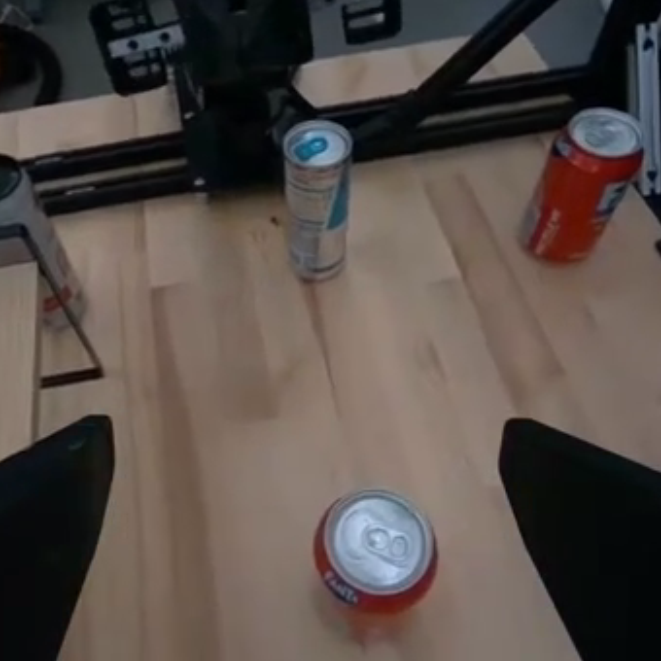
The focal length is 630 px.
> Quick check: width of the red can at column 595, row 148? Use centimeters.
about 6.1 centimeters
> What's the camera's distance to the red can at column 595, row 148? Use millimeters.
about 468 millimeters
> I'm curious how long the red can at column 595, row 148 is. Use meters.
about 0.130 meters
